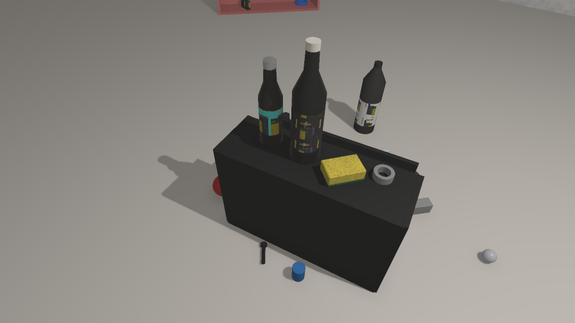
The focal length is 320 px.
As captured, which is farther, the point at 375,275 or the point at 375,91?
the point at 375,91

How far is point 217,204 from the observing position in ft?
3.654

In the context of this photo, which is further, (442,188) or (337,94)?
(337,94)

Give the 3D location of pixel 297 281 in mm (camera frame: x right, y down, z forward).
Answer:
(28, 339, 920)

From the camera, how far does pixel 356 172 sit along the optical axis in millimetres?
745

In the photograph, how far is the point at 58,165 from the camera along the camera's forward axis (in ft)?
4.040

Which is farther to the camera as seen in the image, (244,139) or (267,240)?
(267,240)

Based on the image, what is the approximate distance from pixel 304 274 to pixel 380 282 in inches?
8.09

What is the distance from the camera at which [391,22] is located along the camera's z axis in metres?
2.252

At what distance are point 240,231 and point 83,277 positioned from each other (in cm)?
46.0

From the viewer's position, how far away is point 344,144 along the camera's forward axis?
0.907 metres

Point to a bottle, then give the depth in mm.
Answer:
(308, 107), 687 mm

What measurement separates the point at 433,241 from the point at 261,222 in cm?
54.7

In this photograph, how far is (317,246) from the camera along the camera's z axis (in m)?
0.890

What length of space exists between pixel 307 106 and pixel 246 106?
0.881 metres

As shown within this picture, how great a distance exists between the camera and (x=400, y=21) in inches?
89.41

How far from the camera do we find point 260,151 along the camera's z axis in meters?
0.838

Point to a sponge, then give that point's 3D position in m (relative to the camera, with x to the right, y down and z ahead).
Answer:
[342,170], at (0.126, 0.021, 0.748)

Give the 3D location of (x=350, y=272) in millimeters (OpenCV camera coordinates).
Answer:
(174, 304, 893)
